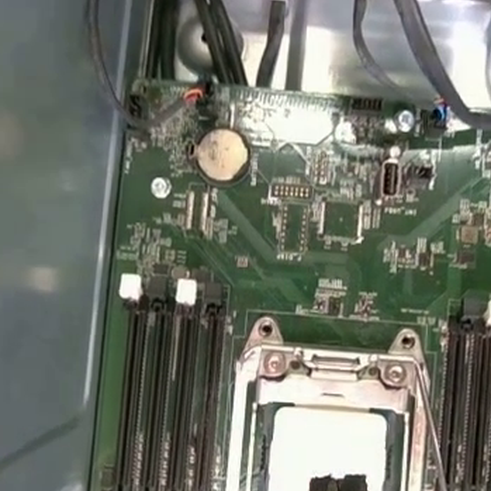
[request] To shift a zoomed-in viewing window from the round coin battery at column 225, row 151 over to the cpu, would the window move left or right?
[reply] right
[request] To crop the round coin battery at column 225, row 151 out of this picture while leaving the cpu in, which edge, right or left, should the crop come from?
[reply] left
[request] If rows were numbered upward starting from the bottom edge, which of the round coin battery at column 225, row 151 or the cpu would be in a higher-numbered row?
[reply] the round coin battery
